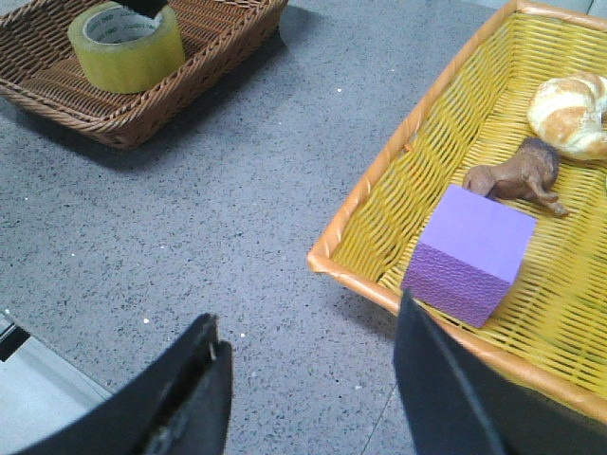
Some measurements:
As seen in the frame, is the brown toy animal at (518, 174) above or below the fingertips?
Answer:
Above.
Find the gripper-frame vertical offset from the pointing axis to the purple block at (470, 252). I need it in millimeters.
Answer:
Down by 51 mm.
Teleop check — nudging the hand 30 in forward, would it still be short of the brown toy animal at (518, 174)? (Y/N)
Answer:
N.
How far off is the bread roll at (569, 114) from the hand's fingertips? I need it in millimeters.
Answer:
Approx. 384 mm.
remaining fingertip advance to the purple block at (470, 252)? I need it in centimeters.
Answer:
Approx. 16.6 cm.
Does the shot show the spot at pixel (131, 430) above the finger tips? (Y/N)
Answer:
N.
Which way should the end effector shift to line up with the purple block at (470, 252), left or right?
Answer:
Right.
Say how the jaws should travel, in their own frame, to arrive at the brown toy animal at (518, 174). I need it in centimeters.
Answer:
Right by 17.3 cm; down by 3.2 cm; forward by 27.5 cm.
